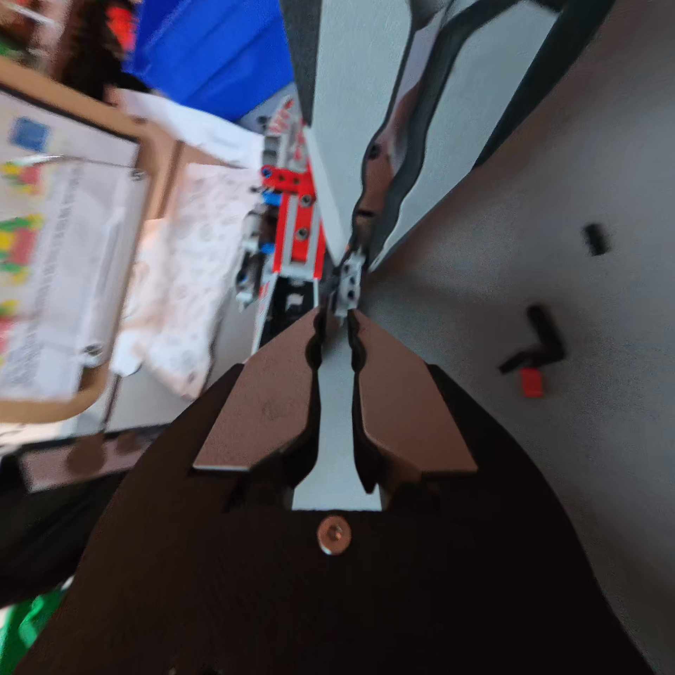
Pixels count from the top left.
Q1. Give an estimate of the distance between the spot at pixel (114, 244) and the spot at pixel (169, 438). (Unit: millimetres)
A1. Roughly 308 millimetres in a straight line.

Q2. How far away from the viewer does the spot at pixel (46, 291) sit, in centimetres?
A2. It's 27.1 centimetres away.

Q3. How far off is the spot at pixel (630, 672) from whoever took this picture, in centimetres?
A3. About 3.9 centimetres from the camera.

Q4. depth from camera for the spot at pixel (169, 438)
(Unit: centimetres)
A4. Around 7.1 centimetres.

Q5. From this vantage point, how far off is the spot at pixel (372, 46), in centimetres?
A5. Estimated at 8.0 centimetres.

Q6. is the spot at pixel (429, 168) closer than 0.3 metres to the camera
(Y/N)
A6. Y

